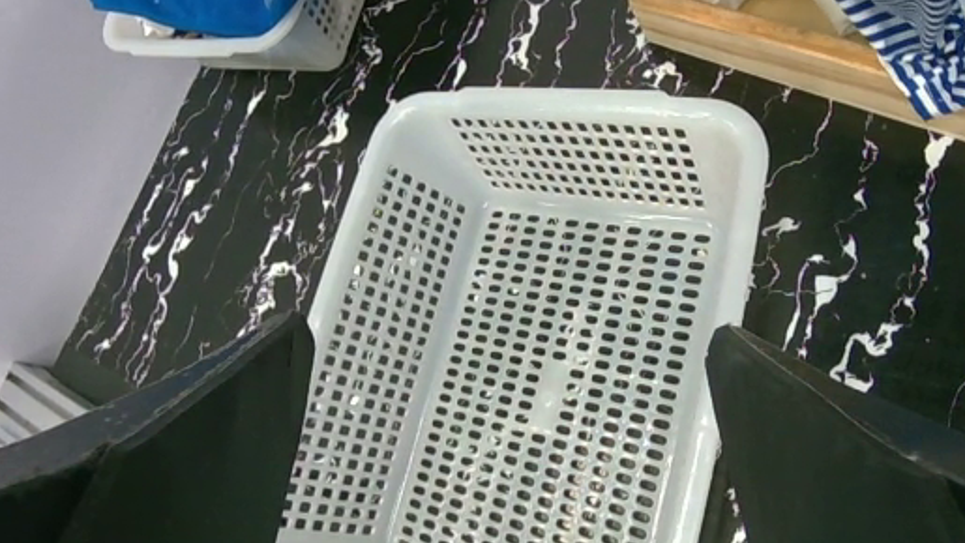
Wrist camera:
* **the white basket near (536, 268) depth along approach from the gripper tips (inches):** 9.9
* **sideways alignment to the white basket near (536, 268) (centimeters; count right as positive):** +2.3
